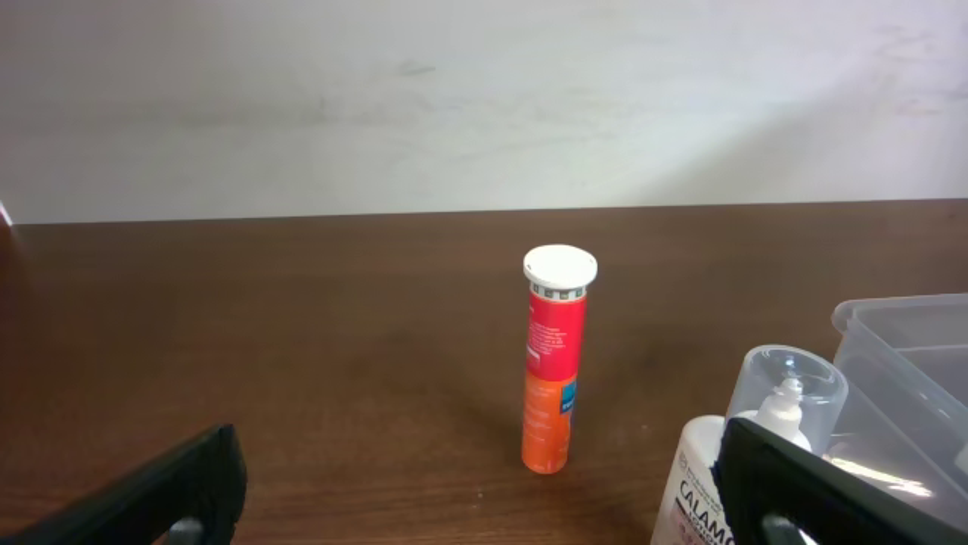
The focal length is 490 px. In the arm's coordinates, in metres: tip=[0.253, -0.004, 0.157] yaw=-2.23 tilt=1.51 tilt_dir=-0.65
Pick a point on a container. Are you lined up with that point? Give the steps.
Container: at (899, 439)
Going straight down, the gripper lands: below the picture
Error right in the picture ≈ 0.203 m
Error up in the picture ≈ 0.103 m
Picture right, in the arm's axes = (cos(yaw), sin(yaw)) = (cos(-2.23), sin(-2.23)) = (-0.612, -0.790)
Picture up, in the arm's axes = (-sin(yaw), cos(yaw)) = (0.790, -0.612)
Move = error right × picture right + error up × picture up = 0.203 × (-0.612, -0.790) + 0.103 × (0.790, -0.612) = (-0.043, -0.223) m
Target = tip + move = (0.253, -0.004) + (-0.043, -0.223) = (0.210, -0.227) m
Distance to move = √((-0.043)² + (-0.223)²) = 0.227 m
Lined up (within 0.02 m)? 0.227 ≥ 0.02, so no
